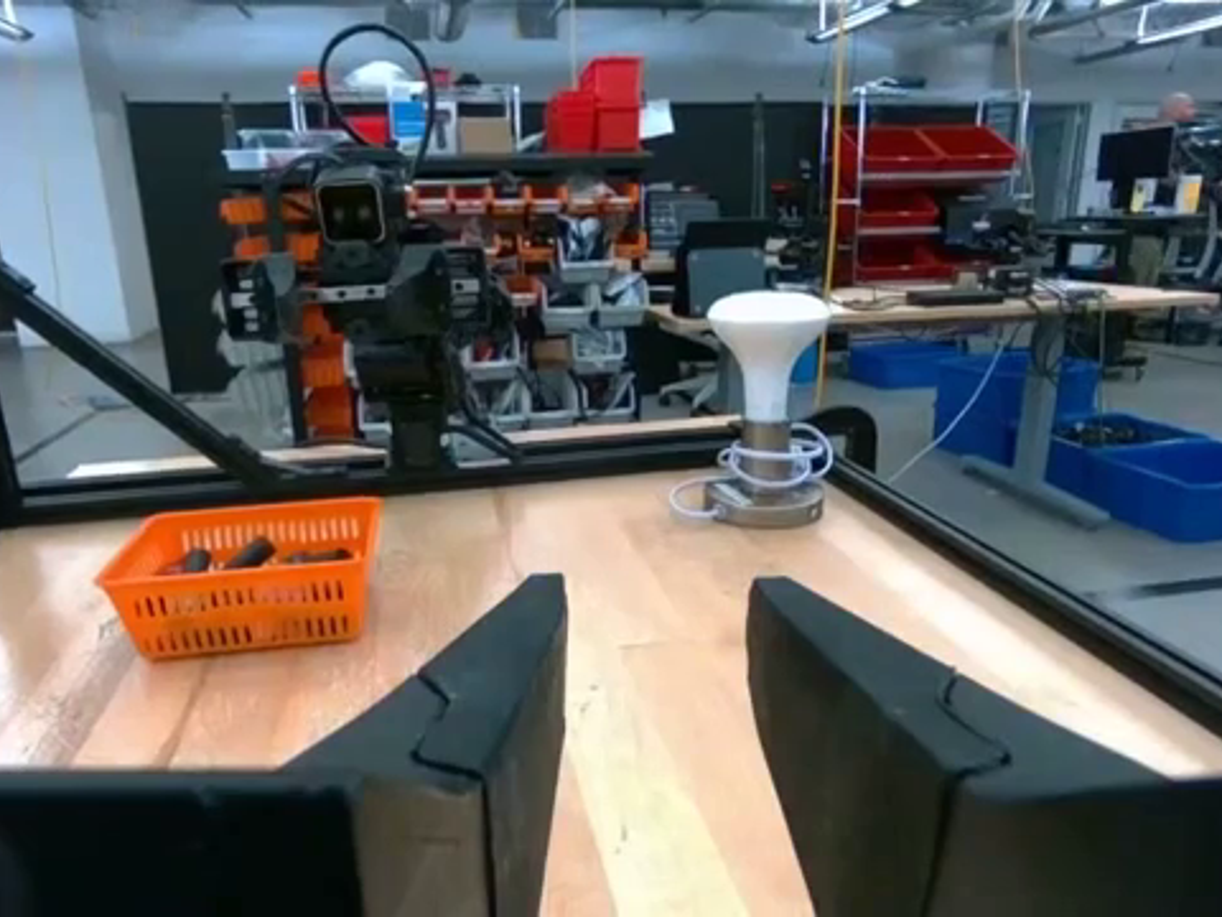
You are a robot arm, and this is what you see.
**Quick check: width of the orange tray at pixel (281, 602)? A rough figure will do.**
14 centimeters

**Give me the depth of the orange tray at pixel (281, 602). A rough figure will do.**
47 centimeters

